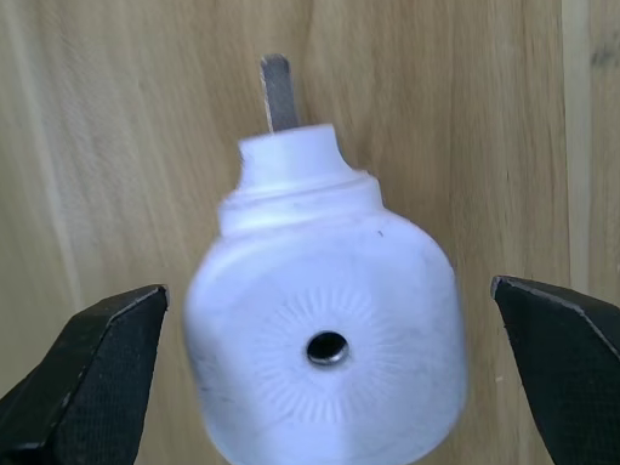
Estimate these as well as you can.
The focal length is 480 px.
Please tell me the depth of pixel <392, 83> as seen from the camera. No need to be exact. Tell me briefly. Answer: Looks like 12 cm.
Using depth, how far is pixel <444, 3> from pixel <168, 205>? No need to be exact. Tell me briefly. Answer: Best guess: 9 cm.
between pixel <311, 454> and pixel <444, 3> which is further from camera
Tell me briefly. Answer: Pixel <444, 3>.
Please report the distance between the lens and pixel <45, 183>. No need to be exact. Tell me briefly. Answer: About 12 cm from the camera.
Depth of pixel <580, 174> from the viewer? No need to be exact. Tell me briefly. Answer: I'd say 13 cm.
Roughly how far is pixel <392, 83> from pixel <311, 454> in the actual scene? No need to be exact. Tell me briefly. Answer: Approximately 9 cm.
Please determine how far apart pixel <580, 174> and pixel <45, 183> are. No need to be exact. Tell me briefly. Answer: approx 15 cm
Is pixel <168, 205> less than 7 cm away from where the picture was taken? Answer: Nope
